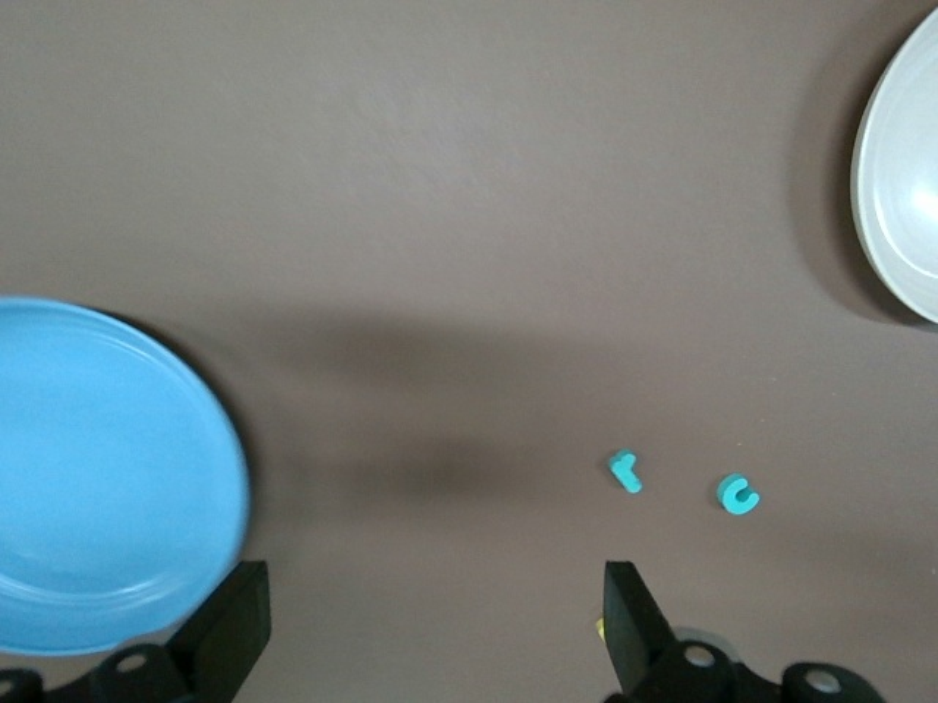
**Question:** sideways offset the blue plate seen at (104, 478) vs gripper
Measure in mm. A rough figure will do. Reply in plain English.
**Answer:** Something like 199 millimetres to the left.

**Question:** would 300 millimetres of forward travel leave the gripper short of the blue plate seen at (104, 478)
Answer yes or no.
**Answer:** No

